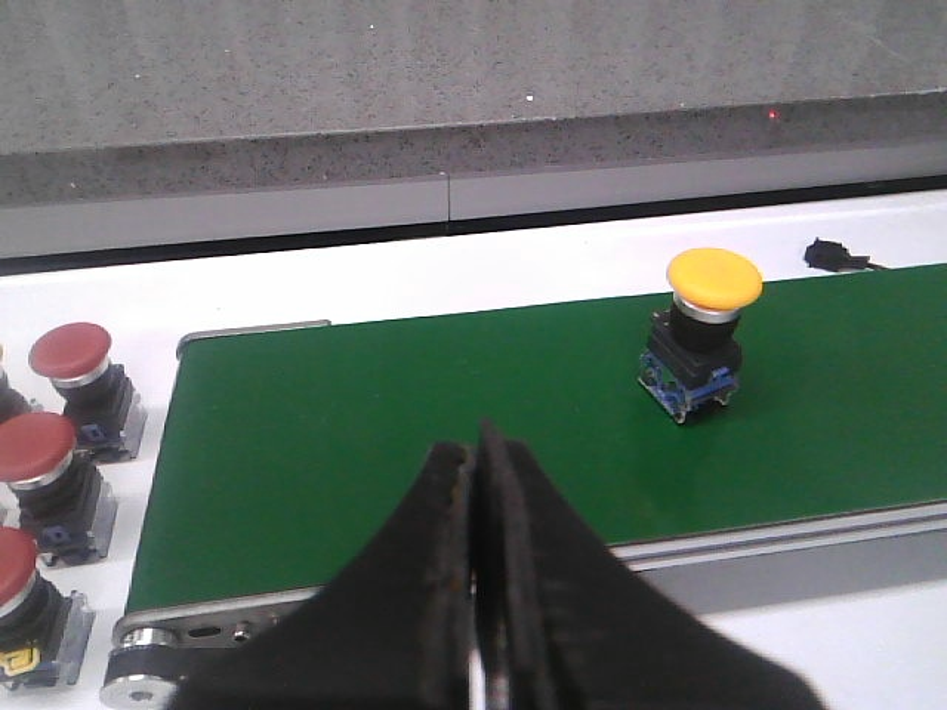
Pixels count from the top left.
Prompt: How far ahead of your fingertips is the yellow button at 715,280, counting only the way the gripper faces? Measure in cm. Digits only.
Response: 19.5

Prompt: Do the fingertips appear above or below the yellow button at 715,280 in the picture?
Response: below

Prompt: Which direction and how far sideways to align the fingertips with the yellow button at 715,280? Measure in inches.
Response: right: 4.1

